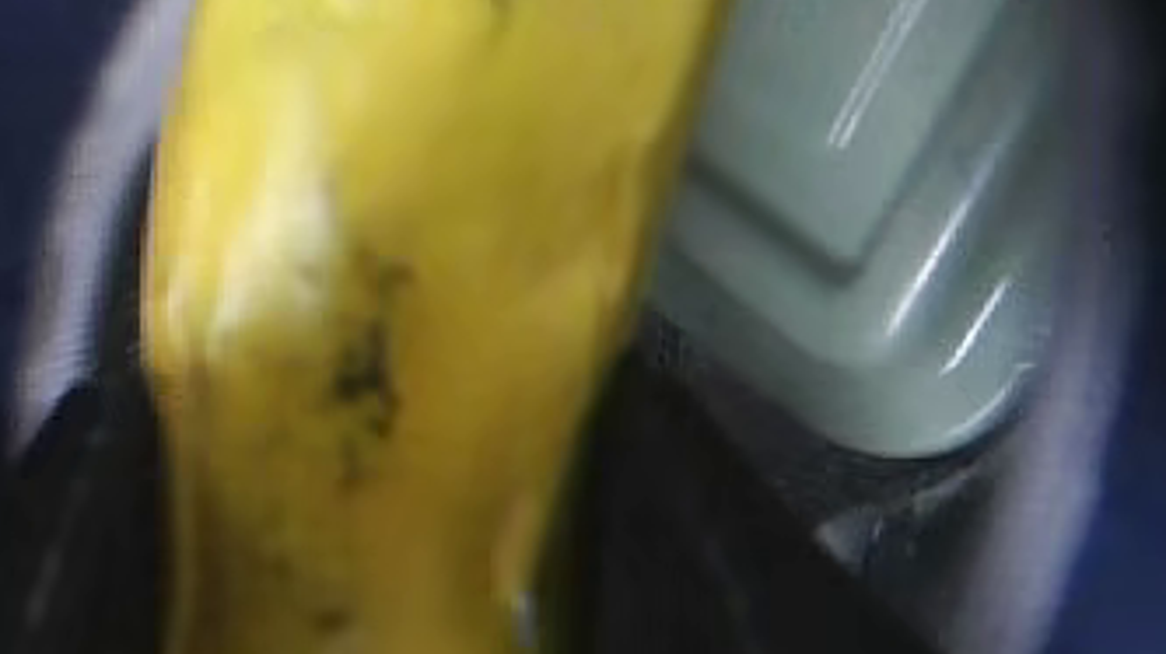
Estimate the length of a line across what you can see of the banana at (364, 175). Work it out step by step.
Real span ≈ 3.3 cm
Edge pixels: (163, 146), (659, 219)
Span in the image = √((659 − 163)² + (219 − 146)²) = 501 px
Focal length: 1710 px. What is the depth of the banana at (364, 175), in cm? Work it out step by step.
Distance from the camera = focal length × real span / span in the image = 1710 × 3.3 / 501 = 11.3 cm
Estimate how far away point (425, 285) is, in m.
0.11
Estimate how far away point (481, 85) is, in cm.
10.7
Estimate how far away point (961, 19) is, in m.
0.14
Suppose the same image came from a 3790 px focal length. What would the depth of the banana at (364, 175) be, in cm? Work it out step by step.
Distance from the camera = focal length × real span / span in the image = 3790 × 3.3 / 501 = 25.0 cm
